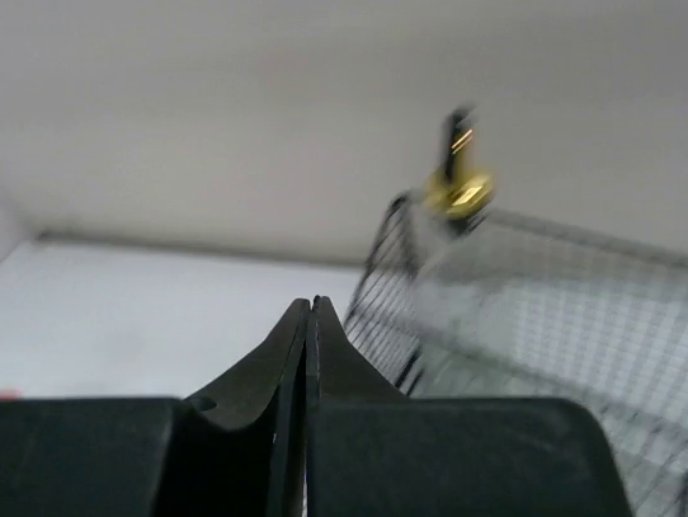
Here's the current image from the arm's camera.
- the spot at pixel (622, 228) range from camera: 52 centimeters.
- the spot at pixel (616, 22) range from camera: 39 centimeters.
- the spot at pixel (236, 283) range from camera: 67 centimeters.
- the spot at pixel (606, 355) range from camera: 51 centimeters.
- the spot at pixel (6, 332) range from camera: 70 centimeters.
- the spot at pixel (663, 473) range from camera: 42 centimeters.
